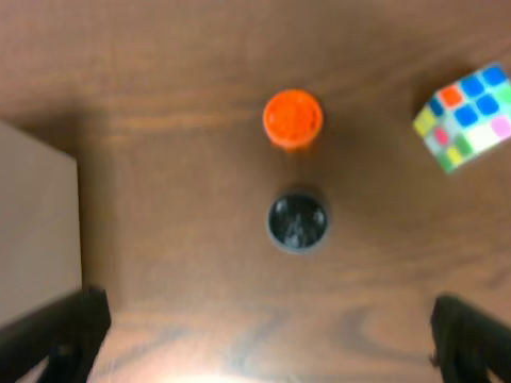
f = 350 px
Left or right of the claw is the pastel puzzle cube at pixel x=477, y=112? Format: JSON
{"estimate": "right"}
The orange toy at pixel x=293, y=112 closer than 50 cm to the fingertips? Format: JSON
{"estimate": true}
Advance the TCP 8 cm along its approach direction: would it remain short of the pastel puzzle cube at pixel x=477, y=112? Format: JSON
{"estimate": true}
